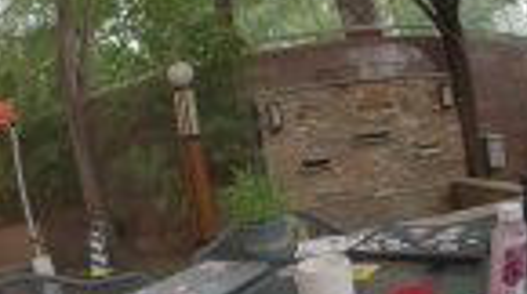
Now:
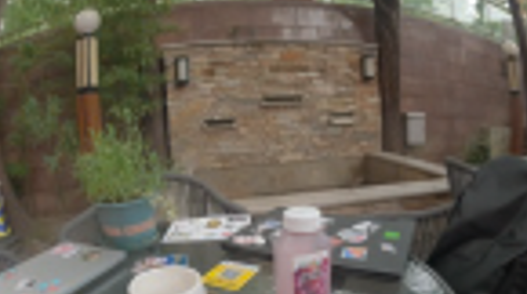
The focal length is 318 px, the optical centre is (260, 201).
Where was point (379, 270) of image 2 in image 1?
[468, 256]
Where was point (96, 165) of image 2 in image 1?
[240, 195]
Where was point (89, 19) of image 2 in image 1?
[182, 72]
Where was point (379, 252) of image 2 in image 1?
[466, 245]
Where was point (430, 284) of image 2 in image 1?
hidden
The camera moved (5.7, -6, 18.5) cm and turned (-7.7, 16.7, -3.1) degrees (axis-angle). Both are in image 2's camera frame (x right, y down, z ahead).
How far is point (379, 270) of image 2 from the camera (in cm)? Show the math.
In image 1: (468, 256)
Lens distortion: too large to triangulate
Estimated depth ≈ 47.7 cm
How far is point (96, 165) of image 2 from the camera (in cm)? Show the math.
In image 1: (240, 195)
Lens distortion: too large to triangulate
Estimated depth ≈ 61.7 cm
